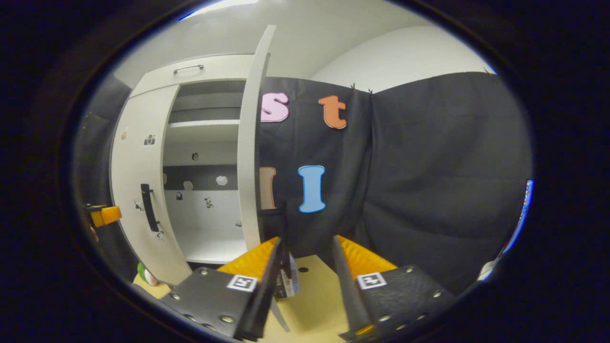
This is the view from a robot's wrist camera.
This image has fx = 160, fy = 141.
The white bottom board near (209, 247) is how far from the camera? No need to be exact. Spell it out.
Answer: forty-five centimetres
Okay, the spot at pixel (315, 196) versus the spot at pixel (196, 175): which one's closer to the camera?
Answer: the spot at pixel (196, 175)
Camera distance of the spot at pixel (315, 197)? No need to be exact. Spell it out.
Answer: ninety-three centimetres
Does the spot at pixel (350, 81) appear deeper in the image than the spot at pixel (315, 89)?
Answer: yes
